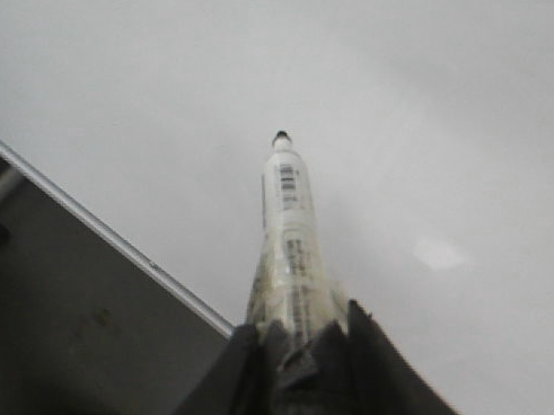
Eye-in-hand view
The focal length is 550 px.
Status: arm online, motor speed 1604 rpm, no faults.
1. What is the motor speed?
The motor speed is 1604 rpm.
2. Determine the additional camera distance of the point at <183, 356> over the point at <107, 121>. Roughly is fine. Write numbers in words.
sixty-nine centimetres
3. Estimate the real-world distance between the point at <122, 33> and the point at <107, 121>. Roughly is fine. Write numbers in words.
eight centimetres
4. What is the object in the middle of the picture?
A white marker with a dark tip.
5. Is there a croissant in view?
No, there is no croissant in view.
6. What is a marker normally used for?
It is normally used for writing or drawing.
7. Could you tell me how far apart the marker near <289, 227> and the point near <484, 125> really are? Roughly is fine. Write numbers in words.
thirteen centimetres
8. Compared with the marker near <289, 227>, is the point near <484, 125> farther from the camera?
yes
